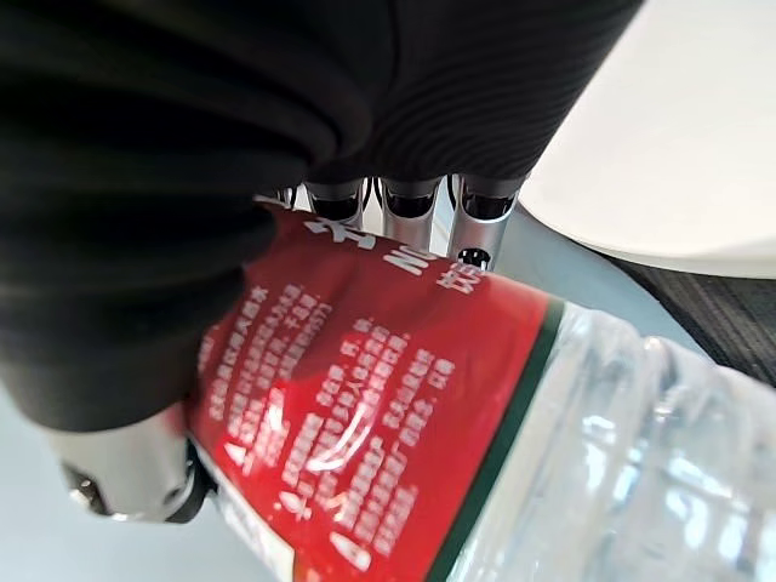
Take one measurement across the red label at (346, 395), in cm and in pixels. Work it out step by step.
Real size ≈ 6.8 cm
Edge pixels: (286, 542), (408, 247)
Apparent size = √((408 − 286)² + (542 − 247)²) = 319 px
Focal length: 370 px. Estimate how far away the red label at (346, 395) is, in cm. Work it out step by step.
Depth = focal length × real size ÷ apparent size = 370 × 6.8 ÷ 319 = 7.9 cm
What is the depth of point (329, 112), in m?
0.049
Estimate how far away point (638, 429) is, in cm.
6.8
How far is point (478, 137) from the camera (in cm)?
6.5
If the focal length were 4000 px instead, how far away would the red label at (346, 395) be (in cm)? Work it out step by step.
Depth = focal length × real size ÷ apparent size = 4000 × 6.8 ÷ 319 = 85.3 cm
